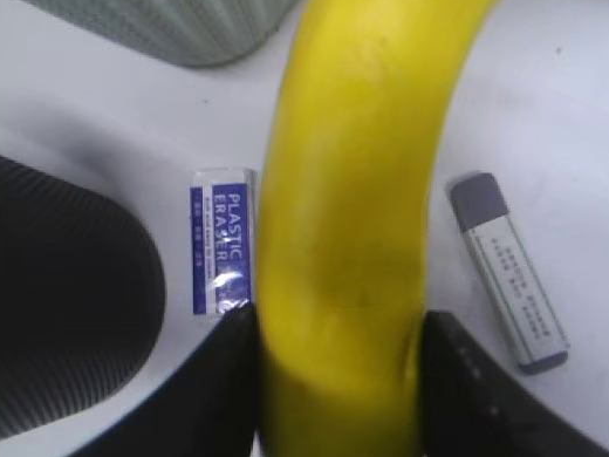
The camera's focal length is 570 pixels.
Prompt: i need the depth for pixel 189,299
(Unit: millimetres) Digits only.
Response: 201

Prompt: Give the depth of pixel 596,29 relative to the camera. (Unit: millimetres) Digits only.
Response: 193

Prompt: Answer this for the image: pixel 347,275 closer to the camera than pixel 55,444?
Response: yep

